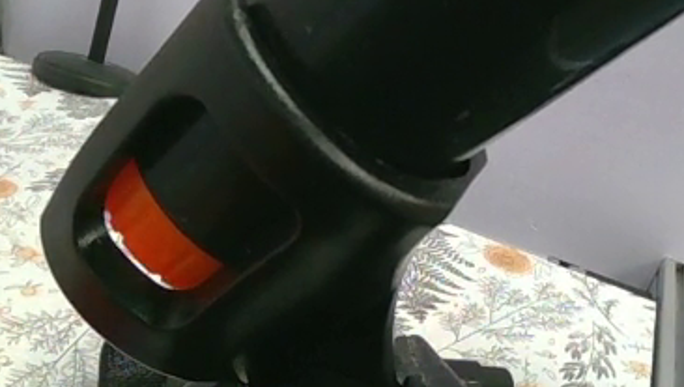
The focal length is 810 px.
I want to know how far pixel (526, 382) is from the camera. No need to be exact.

approx. 51 cm

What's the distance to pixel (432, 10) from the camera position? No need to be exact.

approx. 8 cm

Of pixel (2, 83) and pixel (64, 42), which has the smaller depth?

pixel (2, 83)

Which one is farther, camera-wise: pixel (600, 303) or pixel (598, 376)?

pixel (600, 303)

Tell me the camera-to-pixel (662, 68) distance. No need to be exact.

approx. 66 cm

